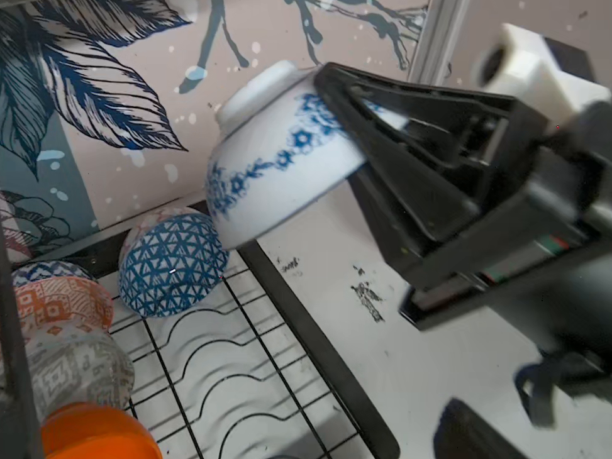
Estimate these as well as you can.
Which is further into the scene, the white blue-flowered bowl at 277,154 or the spot at 348,337?
Answer:
spot at 348,337
For the spot at 395,36 and the spot at 261,126, whose distance to the camera is larger?
Answer:
spot at 395,36
How far is the spot at 1,273 from where the picture was taken? Report lengths in millimetres. Leave out the unit.
Answer:
176
How far do you reckon the spot at 348,337 is from the spot at 287,398? Report lengths in millimetres. Leave out the unit.
Answer:
98
Where along the depth axis is the spot at 287,398, counting from the camera? Report lengths in millimetres. Leave out the unit.
Answer:
396
Depth estimate for the spot at 479,253, please. Report lengths in millimetres. Leave out the unit.
Answer:
158
Would the spot at 489,234 be more than 300 mm from the camera in this shot?
Answer:
No
The spot at 1,273 from the white blue-flowered bowl at 277,154, distance? Report lengths in millimetres. Leave out the unit.
Answer:
136
